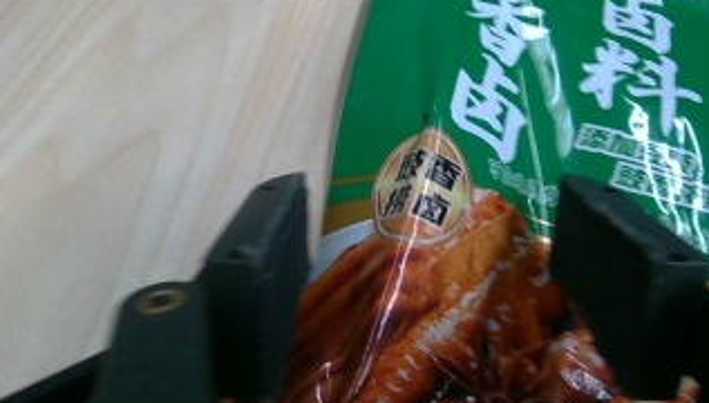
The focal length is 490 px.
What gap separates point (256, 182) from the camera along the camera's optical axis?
0.118 m

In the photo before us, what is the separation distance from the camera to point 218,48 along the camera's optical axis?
0.131 meters

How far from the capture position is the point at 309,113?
4.94 inches

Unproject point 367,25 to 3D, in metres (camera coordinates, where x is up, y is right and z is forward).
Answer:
(0.046, 0.004, 0.124)

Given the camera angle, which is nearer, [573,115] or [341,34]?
[573,115]

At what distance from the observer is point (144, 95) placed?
0.413 feet

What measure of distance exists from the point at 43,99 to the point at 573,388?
13.4 centimetres

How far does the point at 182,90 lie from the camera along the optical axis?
0.415 feet

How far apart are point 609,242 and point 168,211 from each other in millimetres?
93

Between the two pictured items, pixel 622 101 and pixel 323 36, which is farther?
pixel 323 36

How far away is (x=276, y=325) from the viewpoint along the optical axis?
73 mm

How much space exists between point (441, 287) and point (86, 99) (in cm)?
10.0

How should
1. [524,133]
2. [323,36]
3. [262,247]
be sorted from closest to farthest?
[262,247] → [524,133] → [323,36]

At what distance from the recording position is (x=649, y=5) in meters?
0.124

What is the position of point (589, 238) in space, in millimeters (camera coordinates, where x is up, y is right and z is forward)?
(-6, 39, 77)

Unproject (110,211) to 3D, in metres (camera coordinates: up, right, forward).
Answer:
(-0.002, -0.055, 0.115)

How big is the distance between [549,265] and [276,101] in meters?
0.077

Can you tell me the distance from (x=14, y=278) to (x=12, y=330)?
1.1cm

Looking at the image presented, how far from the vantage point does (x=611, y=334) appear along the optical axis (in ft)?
0.238

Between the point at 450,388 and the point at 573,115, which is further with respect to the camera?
the point at 573,115

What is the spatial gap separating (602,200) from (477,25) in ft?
0.197

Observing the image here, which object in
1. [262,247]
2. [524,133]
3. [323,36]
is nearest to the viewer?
[262,247]

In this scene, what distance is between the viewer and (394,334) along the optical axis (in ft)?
0.260
